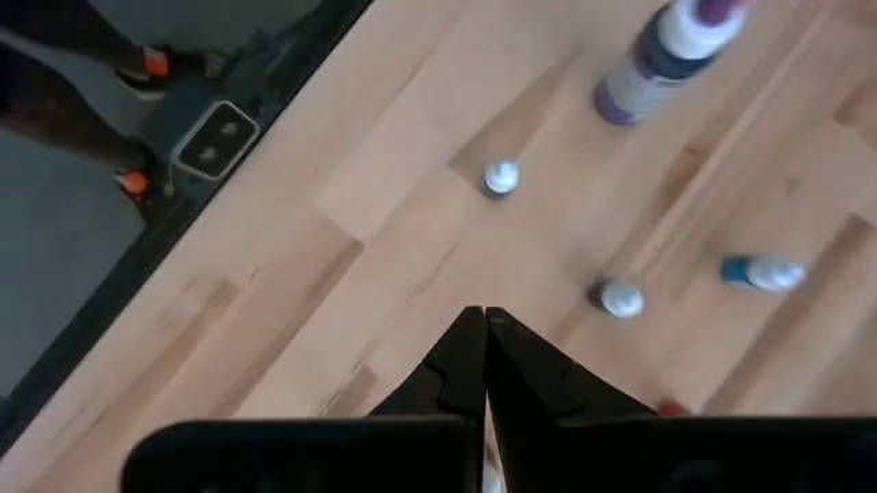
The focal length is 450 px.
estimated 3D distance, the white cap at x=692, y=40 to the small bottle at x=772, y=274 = 5.1 inches.
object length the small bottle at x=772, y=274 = 1.7 inches.
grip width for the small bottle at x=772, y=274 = 0.7 inches.
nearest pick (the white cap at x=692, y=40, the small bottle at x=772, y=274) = The white cap.
